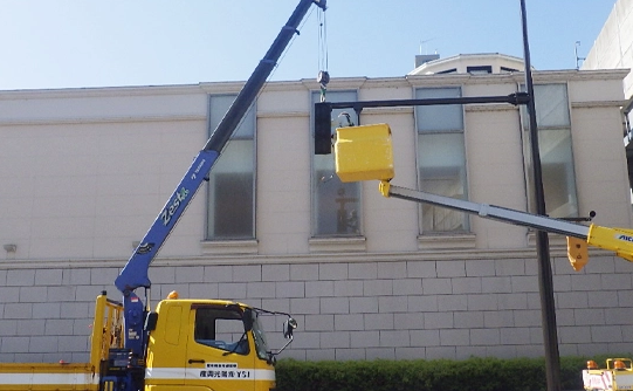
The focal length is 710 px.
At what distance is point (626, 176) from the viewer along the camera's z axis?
21412 mm

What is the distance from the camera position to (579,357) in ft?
63.6

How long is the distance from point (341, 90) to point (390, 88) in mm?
1543

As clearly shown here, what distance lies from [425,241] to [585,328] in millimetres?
5120

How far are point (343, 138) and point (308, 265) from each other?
1094 centimetres

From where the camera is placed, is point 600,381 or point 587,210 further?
point 587,210

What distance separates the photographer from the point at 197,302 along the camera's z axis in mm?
12333

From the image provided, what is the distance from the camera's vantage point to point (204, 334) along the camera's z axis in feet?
40.3

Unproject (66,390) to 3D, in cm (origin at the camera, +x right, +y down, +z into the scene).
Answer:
(-405, 315, 1169)

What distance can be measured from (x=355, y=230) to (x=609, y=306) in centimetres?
760

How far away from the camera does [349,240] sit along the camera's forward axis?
21.1m

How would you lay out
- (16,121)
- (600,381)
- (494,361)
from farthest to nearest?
(16,121) > (494,361) > (600,381)

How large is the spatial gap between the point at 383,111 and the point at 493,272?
5869 millimetres

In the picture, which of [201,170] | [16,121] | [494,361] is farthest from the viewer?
[16,121]

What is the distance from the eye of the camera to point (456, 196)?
21.8 metres

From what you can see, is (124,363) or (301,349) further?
(301,349)

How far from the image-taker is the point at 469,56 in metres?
47.2

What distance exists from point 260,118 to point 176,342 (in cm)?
1134

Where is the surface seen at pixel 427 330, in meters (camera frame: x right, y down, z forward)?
(3.19, 3.87, 20.51)

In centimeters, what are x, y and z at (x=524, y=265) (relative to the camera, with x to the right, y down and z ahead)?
(606, 202, 2074)

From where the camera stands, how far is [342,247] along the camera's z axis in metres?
21.1

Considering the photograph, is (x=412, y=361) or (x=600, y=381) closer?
(x=600, y=381)

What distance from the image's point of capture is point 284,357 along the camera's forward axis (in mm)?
20463
